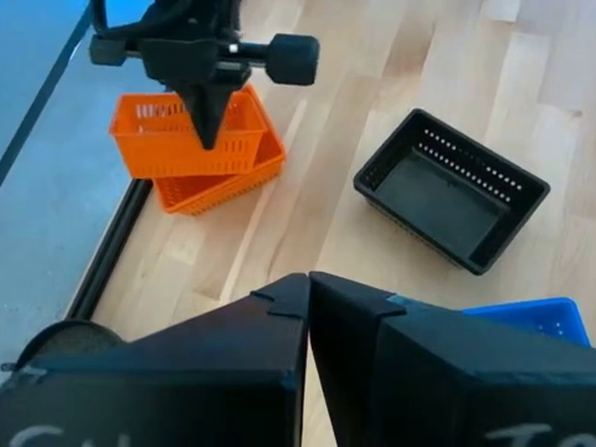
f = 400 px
- For this image, is the spot at (85,130) less than 300 cm away from the camera? (Y/N)
- Y
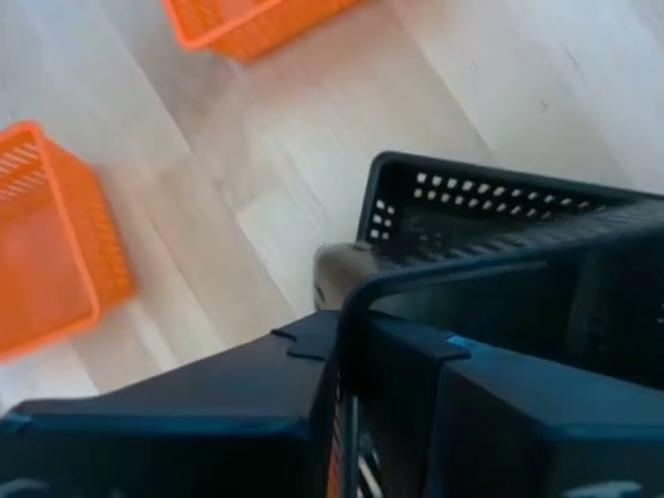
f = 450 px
- For this image, is the spot at (216,251) less than 15 cm away from the camera? (Y/N)
- N
